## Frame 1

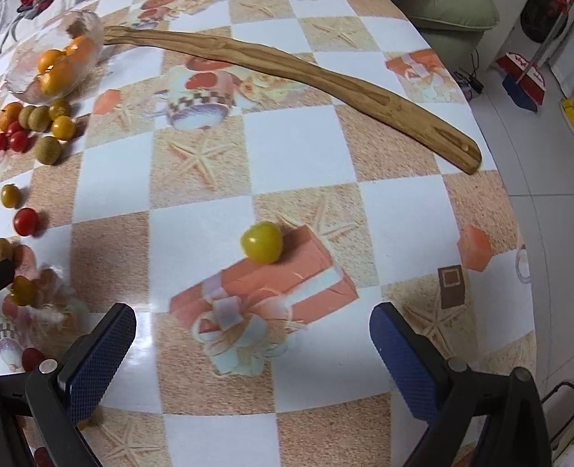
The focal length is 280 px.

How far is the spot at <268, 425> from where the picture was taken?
129 millimeters
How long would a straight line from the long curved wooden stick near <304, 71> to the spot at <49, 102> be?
247 millimeters
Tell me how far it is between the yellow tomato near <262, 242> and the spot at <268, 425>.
104 millimeters
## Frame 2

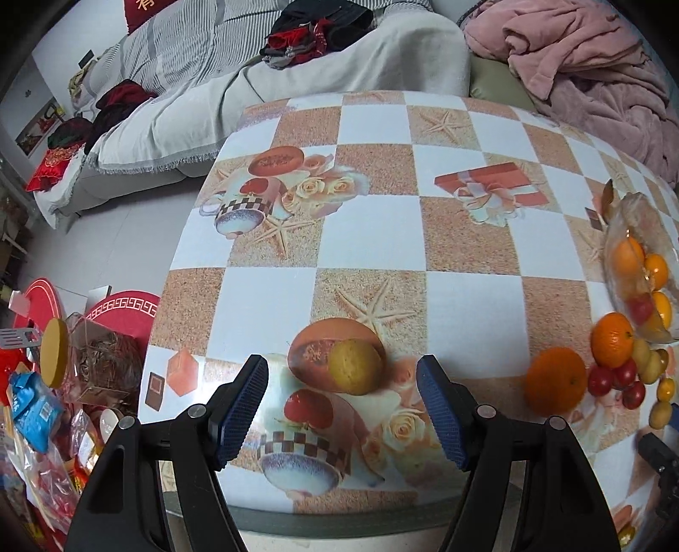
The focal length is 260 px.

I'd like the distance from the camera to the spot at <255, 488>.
113 millimeters
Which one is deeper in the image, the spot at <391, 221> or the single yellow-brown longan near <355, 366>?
The spot at <391, 221>
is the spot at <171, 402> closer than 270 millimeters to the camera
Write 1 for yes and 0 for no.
1
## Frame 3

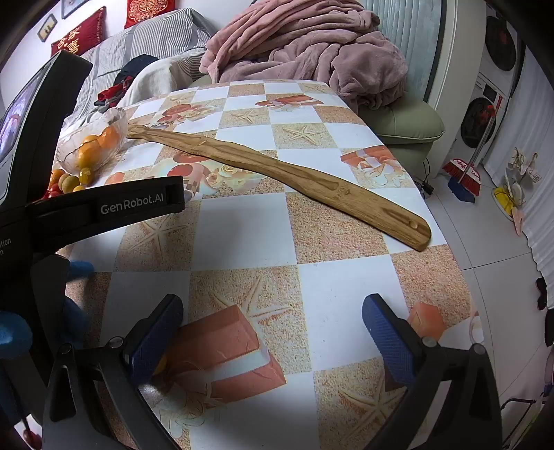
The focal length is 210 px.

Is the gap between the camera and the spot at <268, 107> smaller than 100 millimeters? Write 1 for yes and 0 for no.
0
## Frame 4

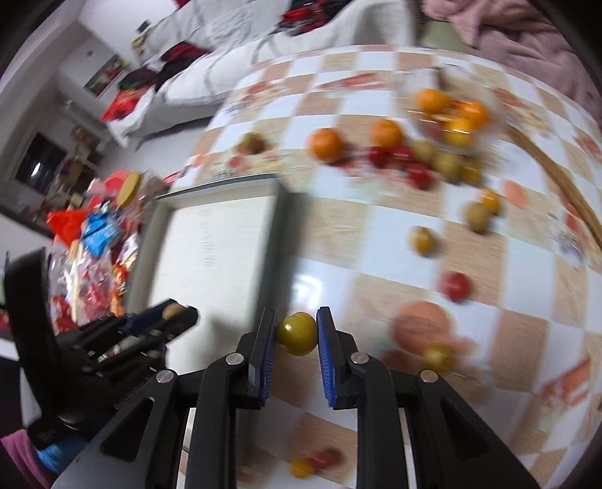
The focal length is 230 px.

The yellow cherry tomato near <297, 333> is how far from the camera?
107 millimeters
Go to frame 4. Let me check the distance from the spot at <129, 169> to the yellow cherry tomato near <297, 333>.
2845 millimeters
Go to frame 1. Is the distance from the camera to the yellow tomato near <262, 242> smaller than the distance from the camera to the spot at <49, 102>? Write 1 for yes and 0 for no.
1
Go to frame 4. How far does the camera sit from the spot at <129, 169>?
1984 millimeters
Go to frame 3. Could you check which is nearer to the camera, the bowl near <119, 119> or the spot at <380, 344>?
The spot at <380, 344>
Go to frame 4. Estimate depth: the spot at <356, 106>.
245 millimeters
